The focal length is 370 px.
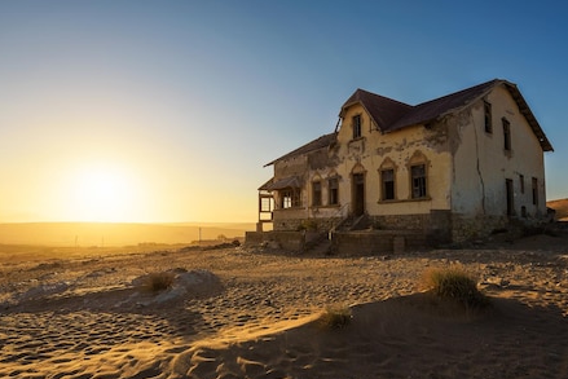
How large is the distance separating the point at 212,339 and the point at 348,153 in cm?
1757

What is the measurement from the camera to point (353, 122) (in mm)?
21314

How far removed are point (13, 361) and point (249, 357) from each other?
3.23 metres

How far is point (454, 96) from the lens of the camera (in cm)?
1972

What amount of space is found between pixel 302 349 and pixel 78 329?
421cm

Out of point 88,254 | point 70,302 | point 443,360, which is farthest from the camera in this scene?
point 88,254

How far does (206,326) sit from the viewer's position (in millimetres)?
6004

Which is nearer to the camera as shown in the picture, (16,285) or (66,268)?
(16,285)

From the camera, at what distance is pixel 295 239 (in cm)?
1883

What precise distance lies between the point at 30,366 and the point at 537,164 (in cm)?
2601

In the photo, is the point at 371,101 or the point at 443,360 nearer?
the point at 443,360

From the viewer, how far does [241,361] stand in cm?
425

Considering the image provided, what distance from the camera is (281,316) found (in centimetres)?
631

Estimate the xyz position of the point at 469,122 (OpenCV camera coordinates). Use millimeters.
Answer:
(8835, -3183, 17556)

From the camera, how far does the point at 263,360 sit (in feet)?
14.1

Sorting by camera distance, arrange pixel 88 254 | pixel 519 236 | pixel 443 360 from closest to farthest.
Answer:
pixel 443 360 < pixel 519 236 < pixel 88 254

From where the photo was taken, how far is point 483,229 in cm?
1787

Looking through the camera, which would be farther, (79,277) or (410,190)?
(410,190)

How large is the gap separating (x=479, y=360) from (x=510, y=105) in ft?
67.2

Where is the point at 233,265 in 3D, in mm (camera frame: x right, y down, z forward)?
(-1960, 3001, 14331)

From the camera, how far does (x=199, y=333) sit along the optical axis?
564 centimetres

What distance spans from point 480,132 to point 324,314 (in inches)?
656

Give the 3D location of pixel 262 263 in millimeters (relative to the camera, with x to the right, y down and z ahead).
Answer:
(-877, 2999, 14809)
